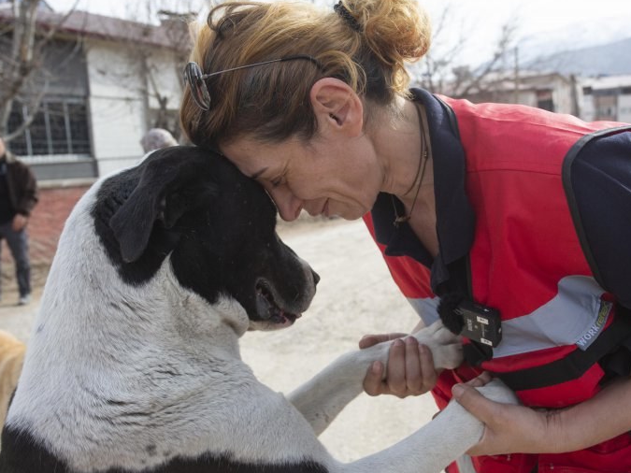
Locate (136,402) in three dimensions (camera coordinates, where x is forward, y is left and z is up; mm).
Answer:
(1817, 535, -495)

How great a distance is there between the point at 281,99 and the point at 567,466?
1.49m

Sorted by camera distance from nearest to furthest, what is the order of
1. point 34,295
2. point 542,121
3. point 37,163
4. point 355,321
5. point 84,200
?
point 542,121 < point 84,200 < point 355,321 < point 34,295 < point 37,163

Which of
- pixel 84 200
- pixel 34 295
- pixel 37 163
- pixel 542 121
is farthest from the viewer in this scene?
pixel 37 163

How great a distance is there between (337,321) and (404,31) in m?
4.71

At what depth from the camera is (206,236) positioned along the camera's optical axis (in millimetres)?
2075

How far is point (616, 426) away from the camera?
180cm

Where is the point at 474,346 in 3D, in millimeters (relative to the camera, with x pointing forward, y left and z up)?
(2187, -578, -400)

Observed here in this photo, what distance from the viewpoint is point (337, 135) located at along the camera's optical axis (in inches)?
74.8

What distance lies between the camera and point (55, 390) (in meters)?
1.82

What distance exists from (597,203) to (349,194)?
0.77 m

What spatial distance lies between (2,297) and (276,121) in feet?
30.8

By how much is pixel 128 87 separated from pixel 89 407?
66.4ft

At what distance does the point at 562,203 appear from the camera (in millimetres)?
1618

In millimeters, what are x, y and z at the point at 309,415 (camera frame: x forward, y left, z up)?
(2386, 22, -706)

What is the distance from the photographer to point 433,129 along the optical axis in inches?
74.3

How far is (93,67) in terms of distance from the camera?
68.2ft

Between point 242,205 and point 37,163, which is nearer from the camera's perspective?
point 242,205

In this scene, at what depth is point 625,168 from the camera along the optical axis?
158 cm

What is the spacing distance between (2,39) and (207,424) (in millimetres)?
17066

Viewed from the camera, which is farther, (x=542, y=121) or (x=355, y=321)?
(x=355, y=321)

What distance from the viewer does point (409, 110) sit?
2048 mm
